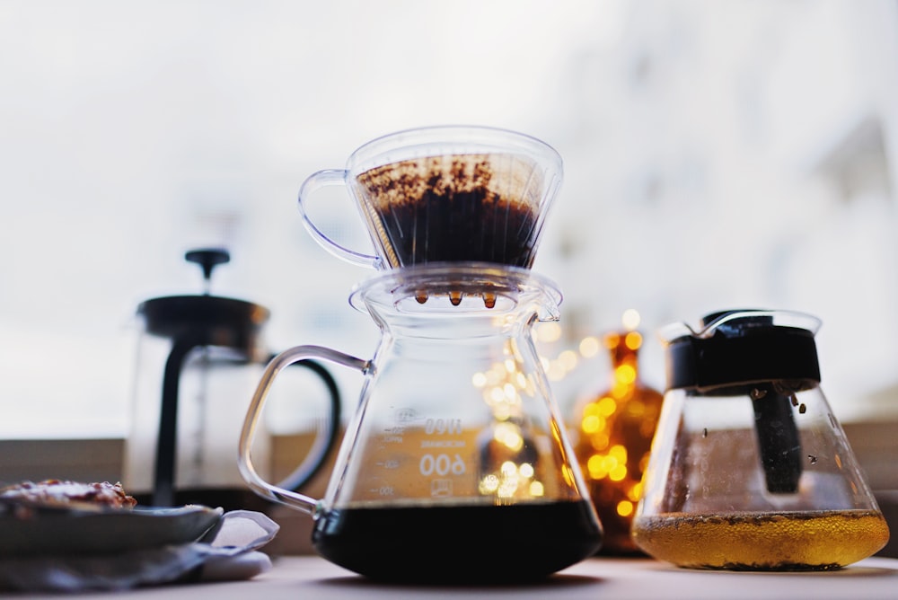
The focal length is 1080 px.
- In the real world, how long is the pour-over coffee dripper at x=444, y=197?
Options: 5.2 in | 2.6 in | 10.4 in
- 5.2 in
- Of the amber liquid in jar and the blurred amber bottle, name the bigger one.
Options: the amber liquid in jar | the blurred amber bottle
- the blurred amber bottle
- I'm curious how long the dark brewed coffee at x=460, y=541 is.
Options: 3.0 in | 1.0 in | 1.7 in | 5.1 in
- 5.1 in
